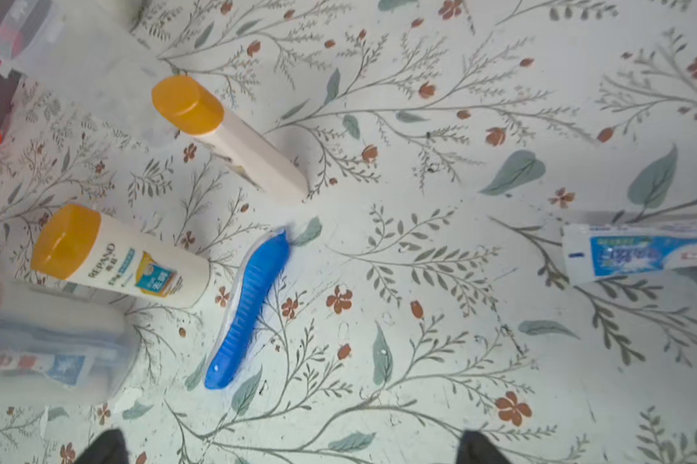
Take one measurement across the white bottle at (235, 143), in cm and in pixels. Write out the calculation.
Actual size ~ 12.0 cm
Edge pixels: (159, 82), (303, 198)
Size in the image = sqrt((303 - 159)**2 + (198 - 82)**2) = 185 px
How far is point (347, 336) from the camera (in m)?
0.265
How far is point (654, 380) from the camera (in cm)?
19.0
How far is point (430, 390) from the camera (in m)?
0.233
